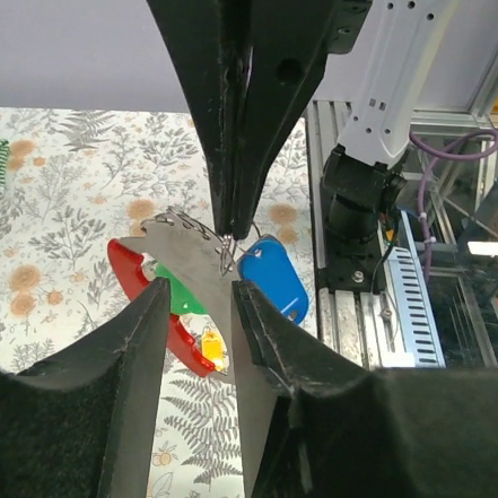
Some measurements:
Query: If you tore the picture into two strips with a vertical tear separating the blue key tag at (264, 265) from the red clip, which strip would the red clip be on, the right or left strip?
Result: Left.
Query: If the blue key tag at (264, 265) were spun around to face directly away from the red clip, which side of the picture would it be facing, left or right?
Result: Right.
